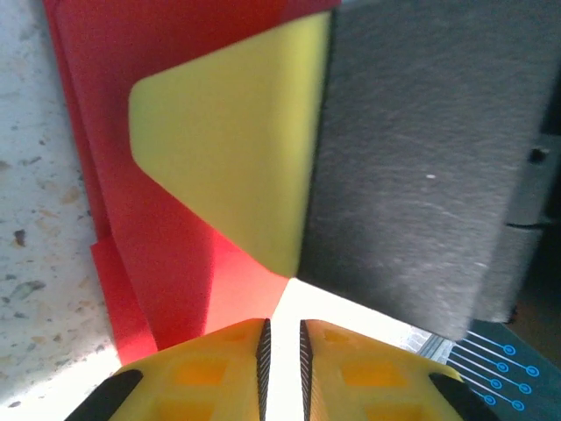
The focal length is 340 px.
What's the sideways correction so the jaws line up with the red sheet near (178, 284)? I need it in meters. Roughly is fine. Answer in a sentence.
The lateral shift required before the jaws line up with the red sheet near (178, 284) is 0.03 m left.

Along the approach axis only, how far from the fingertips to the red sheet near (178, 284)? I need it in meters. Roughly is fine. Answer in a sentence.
The along-axis distance from the fingertips to the red sheet near (178, 284) works out to 0.01 m.

